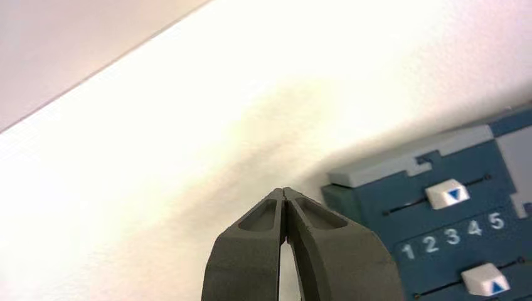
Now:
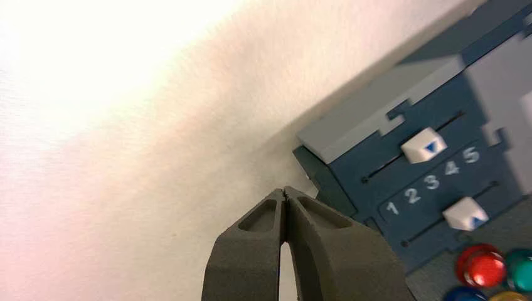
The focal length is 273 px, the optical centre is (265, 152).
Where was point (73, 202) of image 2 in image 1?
out of view
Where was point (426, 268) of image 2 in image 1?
out of view
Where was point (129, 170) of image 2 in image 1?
out of view
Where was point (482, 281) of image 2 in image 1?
out of view
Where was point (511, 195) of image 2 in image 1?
out of view
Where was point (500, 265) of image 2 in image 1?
out of view
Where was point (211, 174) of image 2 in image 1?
out of view
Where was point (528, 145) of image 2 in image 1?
out of view
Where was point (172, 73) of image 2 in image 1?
hidden
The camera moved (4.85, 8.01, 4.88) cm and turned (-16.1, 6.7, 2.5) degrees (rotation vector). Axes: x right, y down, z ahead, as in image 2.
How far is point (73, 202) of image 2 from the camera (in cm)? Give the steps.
In image 1: out of view, so can't triangulate
Depth ≈ 24.0 cm
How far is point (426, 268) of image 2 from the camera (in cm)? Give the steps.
In image 1: out of view, so can't triangulate
Depth ≈ 18.6 cm
